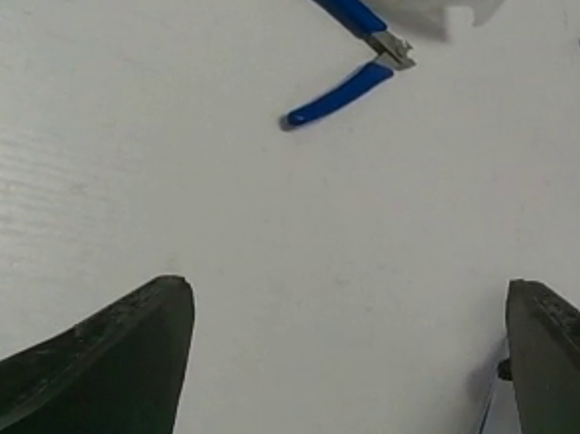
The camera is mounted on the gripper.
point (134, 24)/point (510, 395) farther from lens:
point (510, 395)
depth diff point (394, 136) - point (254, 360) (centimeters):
9
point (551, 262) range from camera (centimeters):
55
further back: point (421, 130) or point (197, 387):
point (421, 130)
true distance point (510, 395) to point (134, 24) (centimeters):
33
